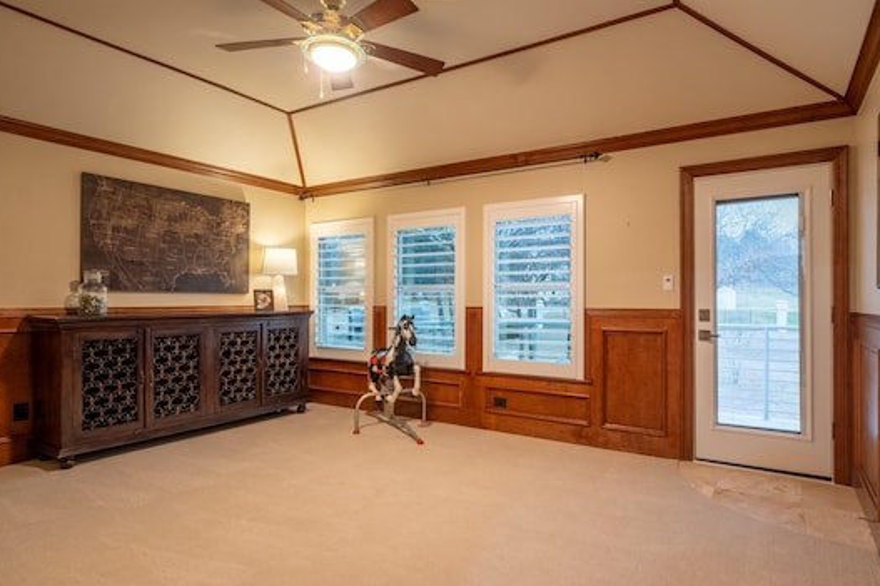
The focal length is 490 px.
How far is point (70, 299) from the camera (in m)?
3.70
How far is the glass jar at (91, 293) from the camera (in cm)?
373.9
